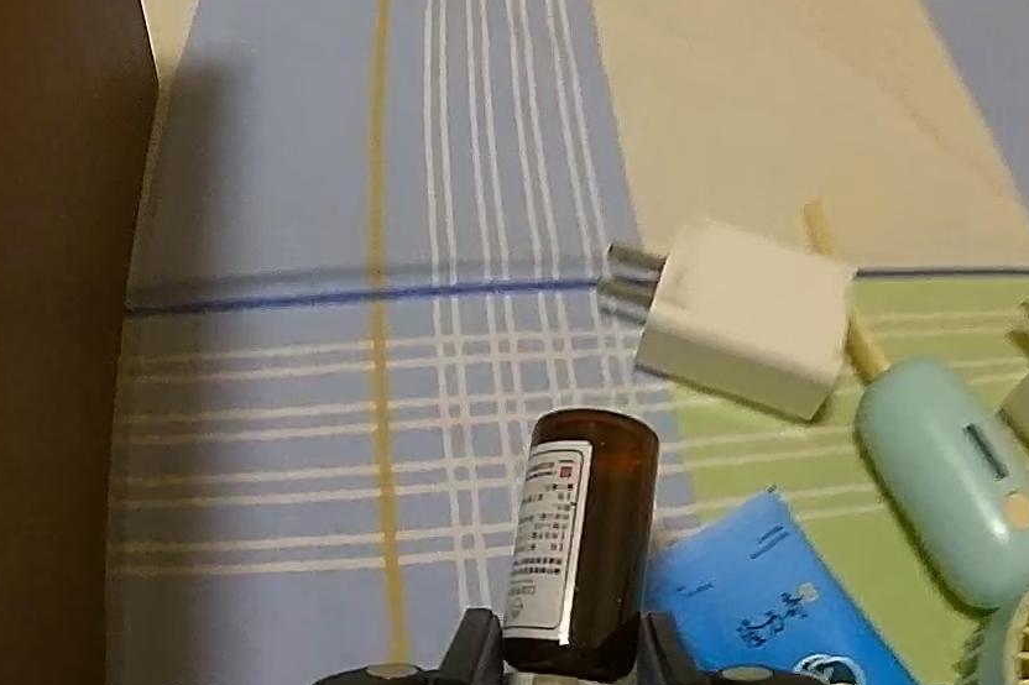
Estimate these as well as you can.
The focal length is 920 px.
To wedge a folded napkin into the gap between the brown bottle located at x=583, y=542 and the blue tube, which side of the brown bottle located at x=583, y=542 should it go against, from the camera's view: left or right?
Right.
In a mirror-image copy of the picture, is the blue tube farther right than the brown bottle located at x=583, y=542?
No.
